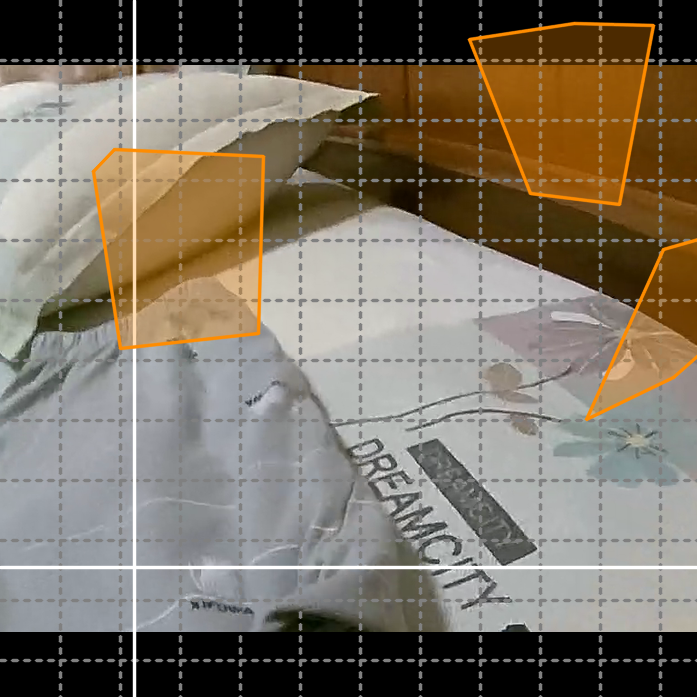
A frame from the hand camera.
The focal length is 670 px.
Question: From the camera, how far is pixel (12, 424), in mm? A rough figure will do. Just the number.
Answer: 337

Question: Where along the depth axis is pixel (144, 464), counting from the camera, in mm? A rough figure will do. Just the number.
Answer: 275

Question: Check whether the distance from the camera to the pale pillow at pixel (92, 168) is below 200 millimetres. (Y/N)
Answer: N

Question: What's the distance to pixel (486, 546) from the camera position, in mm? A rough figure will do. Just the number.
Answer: 224

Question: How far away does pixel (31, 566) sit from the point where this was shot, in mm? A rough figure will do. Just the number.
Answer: 226

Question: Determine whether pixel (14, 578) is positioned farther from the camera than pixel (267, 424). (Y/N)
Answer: N

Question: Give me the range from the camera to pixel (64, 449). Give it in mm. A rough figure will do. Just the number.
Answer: 303

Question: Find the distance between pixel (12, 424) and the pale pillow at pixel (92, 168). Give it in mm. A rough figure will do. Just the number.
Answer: 227

